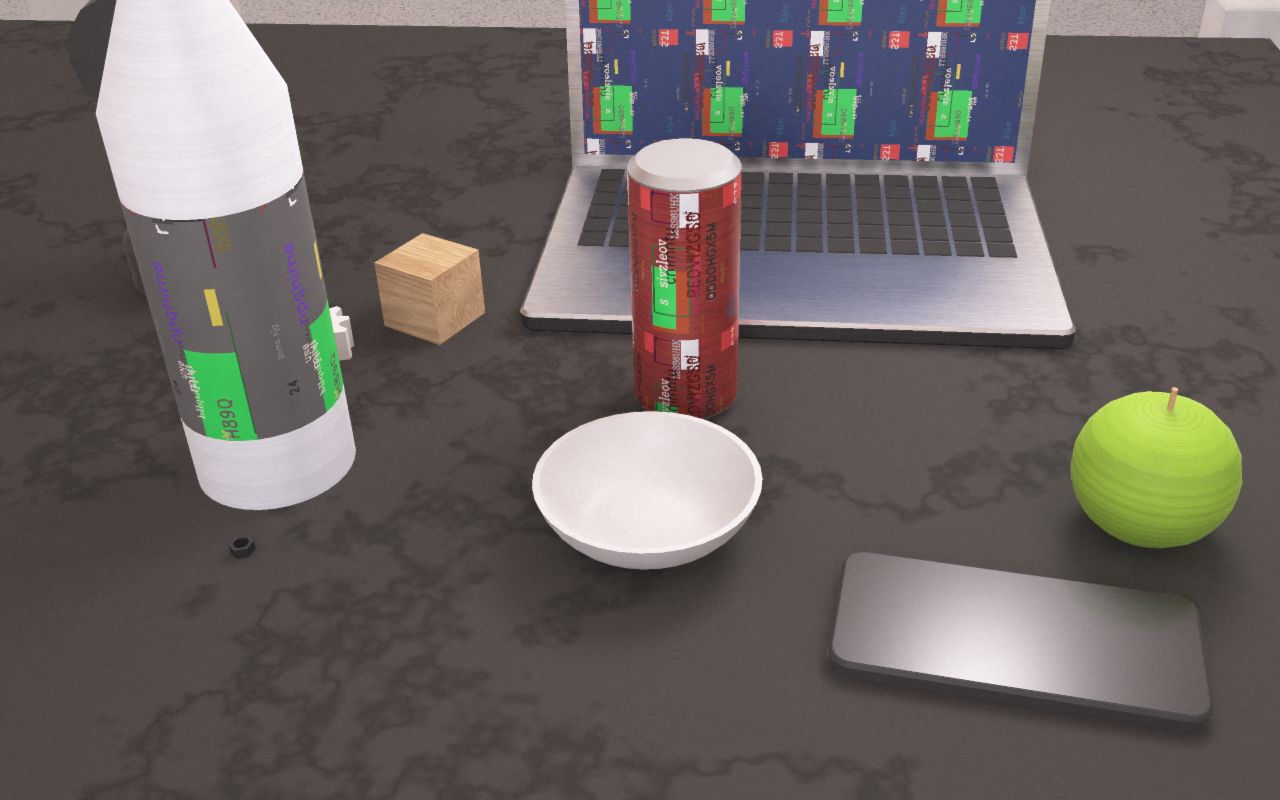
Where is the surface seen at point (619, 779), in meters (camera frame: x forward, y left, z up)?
(0.464, 0.007, -0.138)

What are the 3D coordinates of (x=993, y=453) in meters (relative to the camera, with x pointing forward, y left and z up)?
(0.620, -0.171, -0.026)

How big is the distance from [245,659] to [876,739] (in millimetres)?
253

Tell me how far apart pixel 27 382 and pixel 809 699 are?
1.519ft

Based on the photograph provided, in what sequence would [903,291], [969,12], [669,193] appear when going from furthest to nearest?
[969,12] → [903,291] → [669,193]

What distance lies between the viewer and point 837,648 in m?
0.504

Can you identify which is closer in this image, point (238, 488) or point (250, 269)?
point (250, 269)

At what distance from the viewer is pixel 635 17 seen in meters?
0.829

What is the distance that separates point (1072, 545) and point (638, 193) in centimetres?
24.9

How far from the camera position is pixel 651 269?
59.9 centimetres

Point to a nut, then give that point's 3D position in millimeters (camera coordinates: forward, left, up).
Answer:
[242,543], at (576, 179, -65)

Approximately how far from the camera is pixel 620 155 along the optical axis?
0.876m

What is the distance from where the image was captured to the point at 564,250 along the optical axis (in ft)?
2.557

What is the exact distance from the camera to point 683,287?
599mm

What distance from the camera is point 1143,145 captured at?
3.001 feet

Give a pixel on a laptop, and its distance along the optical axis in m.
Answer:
(830, 165), 0.863 m

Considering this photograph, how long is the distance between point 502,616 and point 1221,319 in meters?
0.445

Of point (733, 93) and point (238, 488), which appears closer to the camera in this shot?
point (238, 488)

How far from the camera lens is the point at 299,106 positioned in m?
1.020
